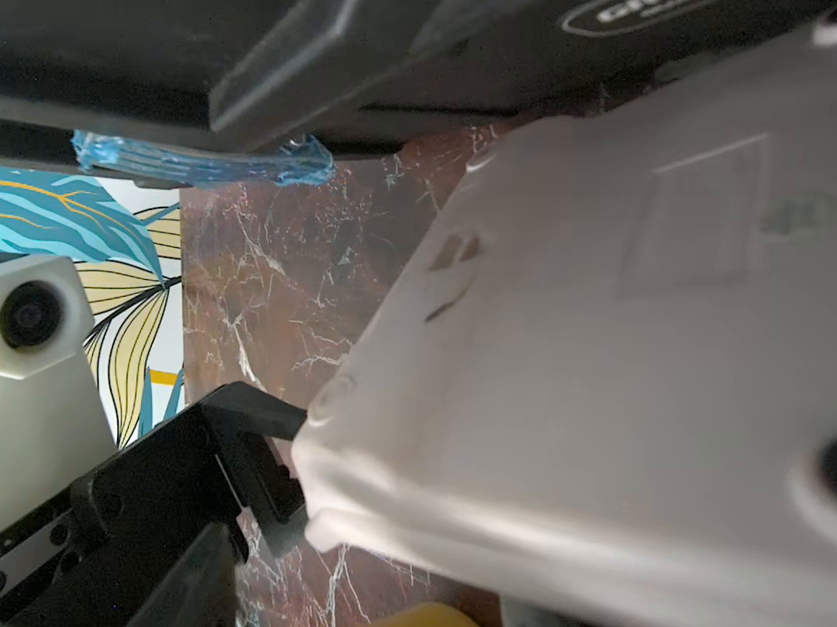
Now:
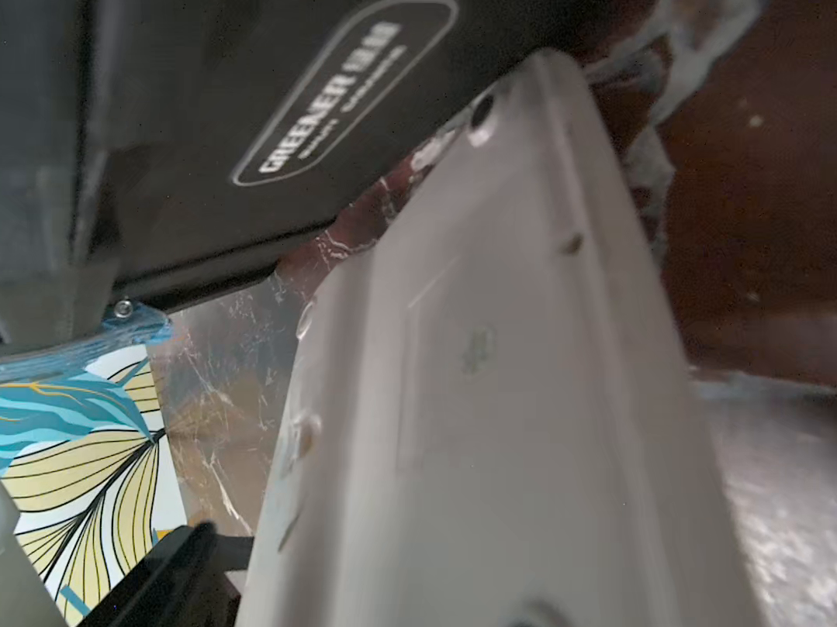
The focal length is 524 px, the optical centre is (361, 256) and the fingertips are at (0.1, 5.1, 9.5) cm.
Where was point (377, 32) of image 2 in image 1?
out of view
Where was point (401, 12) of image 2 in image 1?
out of view
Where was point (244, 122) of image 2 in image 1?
out of view
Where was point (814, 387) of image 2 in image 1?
out of view
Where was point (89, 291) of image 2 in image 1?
[359, 96]
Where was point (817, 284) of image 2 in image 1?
out of view
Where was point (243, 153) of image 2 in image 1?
out of view
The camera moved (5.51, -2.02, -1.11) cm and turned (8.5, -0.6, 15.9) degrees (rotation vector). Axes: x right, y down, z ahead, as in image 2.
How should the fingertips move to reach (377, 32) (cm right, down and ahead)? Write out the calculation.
Match in image 1: out of view, so can't triangulate
Depth: about 7.8 cm
Right of the camera: about 0.2 cm
Down from the camera: about -3.1 cm
Offset = (right, down, depth) - fingertips = (0.2, -3.1, 7.8) - (0.1, 5.1, 9.5) = (0.1, -8.2, -1.7) cm
Between the fingers? no
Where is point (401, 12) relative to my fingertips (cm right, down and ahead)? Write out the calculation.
Match in image 1: out of view, so can't triangulate
Depth: about 7.6 cm
Right of the camera: about 0.6 cm
Down from the camera: about -3.3 cm
Offset = (right, down, depth) - fingertips = (0.6, -3.3, 7.6) - (0.1, 5.1, 9.5) = (0.5, -8.4, -1.9) cm
Between the fingers? no
